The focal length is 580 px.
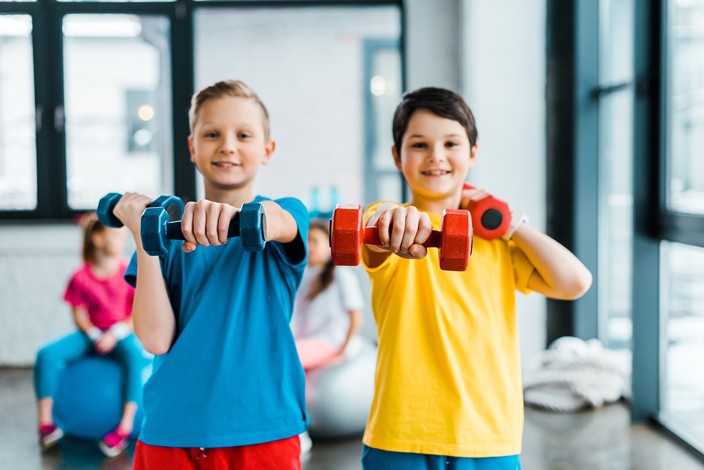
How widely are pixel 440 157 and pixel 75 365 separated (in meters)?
1.98

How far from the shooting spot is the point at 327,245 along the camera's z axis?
2.64 m

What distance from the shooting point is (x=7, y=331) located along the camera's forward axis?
3713 mm

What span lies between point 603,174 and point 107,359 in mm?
2649

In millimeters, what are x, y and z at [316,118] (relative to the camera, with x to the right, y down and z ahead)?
(-248, -814, 4023)

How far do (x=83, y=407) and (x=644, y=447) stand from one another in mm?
2300

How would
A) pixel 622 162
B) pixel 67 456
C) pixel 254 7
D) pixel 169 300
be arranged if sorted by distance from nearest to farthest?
pixel 169 300 → pixel 67 456 → pixel 622 162 → pixel 254 7

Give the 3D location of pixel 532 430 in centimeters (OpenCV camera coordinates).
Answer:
(80, 86, 254)

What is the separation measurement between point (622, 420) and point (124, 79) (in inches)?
141

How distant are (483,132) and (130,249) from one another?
2365mm

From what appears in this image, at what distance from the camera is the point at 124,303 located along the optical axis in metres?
2.71

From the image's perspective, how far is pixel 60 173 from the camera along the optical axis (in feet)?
12.6

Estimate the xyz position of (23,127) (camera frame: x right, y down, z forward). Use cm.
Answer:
(-220, -72, 386)

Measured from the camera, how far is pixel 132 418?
2385 mm

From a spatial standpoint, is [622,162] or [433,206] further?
[622,162]

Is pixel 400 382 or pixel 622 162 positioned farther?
pixel 622 162

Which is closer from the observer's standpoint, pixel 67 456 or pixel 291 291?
pixel 291 291

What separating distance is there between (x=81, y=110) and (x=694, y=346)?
4.05 meters

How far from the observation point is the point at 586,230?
307cm

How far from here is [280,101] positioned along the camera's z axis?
13.1 ft

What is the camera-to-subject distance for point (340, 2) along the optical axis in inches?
150

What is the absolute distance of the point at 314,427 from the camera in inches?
93.7

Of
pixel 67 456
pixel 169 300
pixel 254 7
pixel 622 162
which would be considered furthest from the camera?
pixel 254 7
